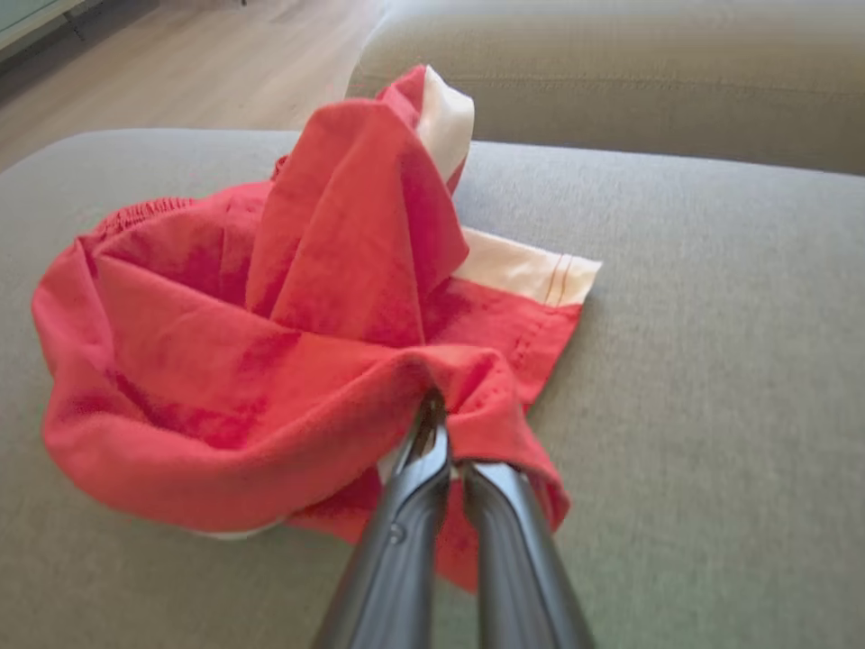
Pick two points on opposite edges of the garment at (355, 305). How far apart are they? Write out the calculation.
Physical size ≈ 22.1 cm
Endpoints: (35, 324), (587, 292)
Size in the image = √((587 − 35)² + (324 − 292)²) = 553 px
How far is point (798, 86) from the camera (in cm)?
36.9
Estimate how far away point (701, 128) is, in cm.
39.6
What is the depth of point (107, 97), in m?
1.295
